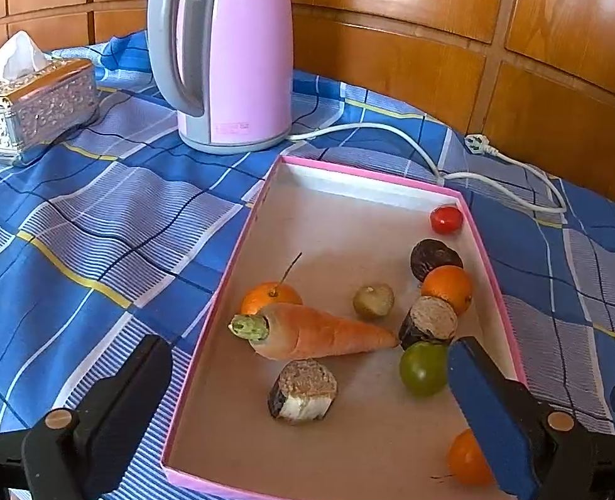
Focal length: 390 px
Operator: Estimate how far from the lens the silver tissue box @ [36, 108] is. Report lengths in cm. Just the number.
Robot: 36.5
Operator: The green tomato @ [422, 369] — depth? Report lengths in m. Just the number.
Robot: 0.202
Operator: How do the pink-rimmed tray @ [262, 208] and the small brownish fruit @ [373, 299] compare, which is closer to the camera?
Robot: small brownish fruit
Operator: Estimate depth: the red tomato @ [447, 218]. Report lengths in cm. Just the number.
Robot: 33.6
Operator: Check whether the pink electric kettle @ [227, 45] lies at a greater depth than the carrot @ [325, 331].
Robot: yes
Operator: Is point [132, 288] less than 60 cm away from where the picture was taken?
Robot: yes
